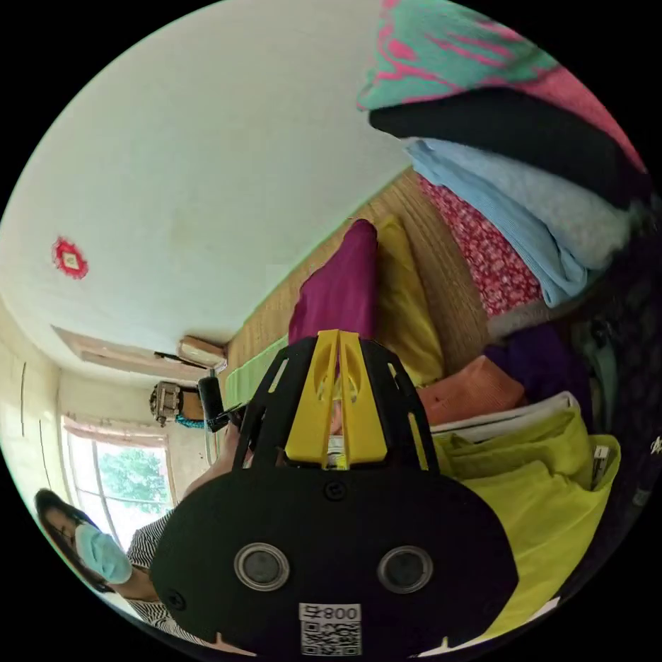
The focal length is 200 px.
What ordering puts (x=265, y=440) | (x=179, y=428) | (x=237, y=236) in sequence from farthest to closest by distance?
(x=179, y=428) > (x=237, y=236) > (x=265, y=440)

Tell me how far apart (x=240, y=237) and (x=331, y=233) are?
0.344m

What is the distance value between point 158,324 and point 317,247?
1188 millimetres

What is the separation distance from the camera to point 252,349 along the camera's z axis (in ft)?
3.339

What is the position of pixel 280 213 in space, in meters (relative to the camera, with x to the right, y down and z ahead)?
(-0.171, -0.397, 0.589)

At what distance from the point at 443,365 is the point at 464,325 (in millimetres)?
84

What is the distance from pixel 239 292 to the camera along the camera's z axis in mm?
932

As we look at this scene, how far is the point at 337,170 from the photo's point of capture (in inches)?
18.54

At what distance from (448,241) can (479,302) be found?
0.509 ft

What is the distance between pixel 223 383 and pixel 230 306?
0.681 meters

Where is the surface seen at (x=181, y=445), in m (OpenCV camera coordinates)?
(-2.634, 1.963, 2.502)

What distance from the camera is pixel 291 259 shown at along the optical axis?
796 millimetres

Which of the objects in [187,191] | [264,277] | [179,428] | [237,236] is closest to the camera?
[187,191]

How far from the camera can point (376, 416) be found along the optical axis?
0.230ft

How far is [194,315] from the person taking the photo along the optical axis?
103.3 cm

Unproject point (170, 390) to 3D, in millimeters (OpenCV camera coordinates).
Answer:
(-2337, 835, 2235)

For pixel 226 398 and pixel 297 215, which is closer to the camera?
pixel 297 215

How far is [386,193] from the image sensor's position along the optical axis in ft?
1.702

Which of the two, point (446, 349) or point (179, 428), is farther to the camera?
point (179, 428)

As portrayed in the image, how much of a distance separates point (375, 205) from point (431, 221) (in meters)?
0.224

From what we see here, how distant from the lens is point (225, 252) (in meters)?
0.696

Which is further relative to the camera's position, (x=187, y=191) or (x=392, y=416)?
(x=187, y=191)

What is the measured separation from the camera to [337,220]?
2.116 ft
